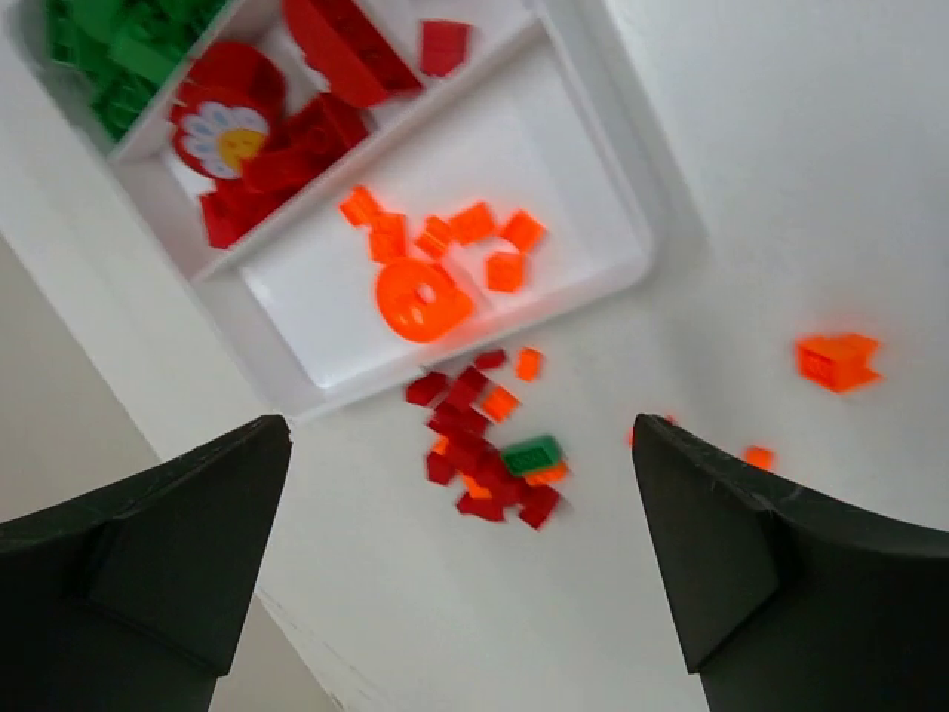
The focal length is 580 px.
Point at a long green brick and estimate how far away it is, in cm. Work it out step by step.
Pixel: (539, 453)
Edges: (506, 464), (558, 446)
Apparent size = √((558 − 506)² + (464 − 446)²) = 55 px
Real size ≈ 3.3 cm
Depth = focal length × real size / apparent size = 580 × 3.3 / 55 = 34.8 cm
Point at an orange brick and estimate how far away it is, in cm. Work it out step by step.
Pixel: (506, 267)
Edges: (505, 252), (505, 291)
Apparent size = 291 − 252 = 39 px
Real size ≈ 1.8 cm
Depth = focal length × real size / apparent size = 580 × 1.8 / 39 = 26.8 cm
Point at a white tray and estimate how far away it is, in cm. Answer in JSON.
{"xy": [528, 129], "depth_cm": 25.0}
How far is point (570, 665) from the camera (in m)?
0.417
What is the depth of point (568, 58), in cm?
20.0
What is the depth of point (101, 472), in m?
0.525
